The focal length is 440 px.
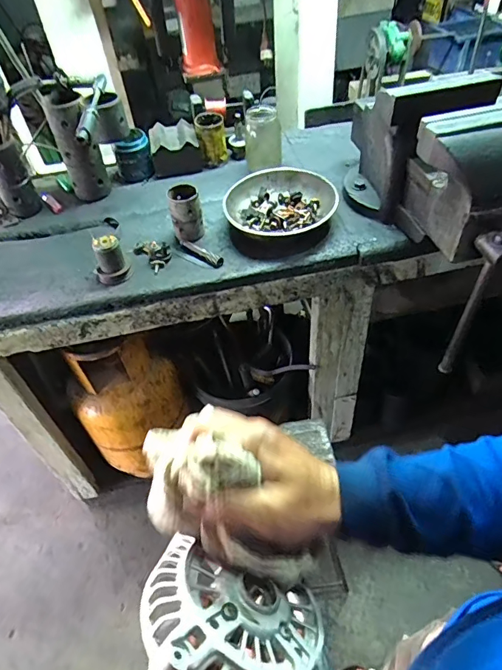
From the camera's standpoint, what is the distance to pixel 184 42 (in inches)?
52.70

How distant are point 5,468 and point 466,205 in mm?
1651

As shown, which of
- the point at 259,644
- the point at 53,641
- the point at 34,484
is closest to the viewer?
the point at 259,644

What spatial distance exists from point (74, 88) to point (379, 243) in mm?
763

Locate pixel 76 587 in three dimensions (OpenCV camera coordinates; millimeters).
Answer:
(-507, 734, 1294)

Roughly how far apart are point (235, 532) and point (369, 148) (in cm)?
92.1

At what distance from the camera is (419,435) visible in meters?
1.575

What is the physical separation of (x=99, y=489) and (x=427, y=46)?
6.141 ft

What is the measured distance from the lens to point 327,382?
1219mm

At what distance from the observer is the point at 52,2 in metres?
1.088

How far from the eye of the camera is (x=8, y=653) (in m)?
1.186

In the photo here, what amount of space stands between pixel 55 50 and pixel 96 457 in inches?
45.87

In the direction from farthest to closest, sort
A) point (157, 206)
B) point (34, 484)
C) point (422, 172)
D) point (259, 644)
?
point (34, 484) → point (157, 206) → point (422, 172) → point (259, 644)

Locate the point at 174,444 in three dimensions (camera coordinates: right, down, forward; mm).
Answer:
(-58, 83, 338)

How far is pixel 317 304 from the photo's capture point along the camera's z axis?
3.339 feet

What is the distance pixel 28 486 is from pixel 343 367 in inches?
45.54

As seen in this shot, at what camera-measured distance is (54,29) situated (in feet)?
3.733

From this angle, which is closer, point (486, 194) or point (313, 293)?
point (486, 194)

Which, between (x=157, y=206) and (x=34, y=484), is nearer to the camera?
(x=157, y=206)

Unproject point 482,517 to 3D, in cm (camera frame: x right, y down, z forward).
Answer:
(17.1, 13.4, 32.7)

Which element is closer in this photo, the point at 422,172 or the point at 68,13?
the point at 422,172

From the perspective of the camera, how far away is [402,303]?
4.214 ft

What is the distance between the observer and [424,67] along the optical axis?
1.694m
